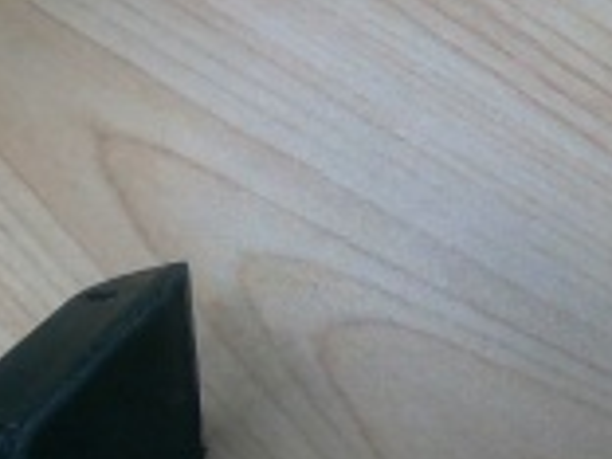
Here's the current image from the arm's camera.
* **point (539, 88) distance to camera:** 4.9 inches
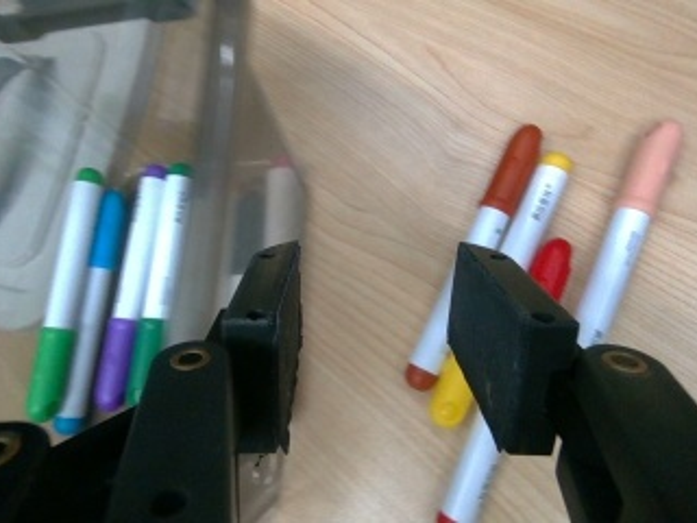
* **point (589, 188) distance to camera:** 9.0 inches
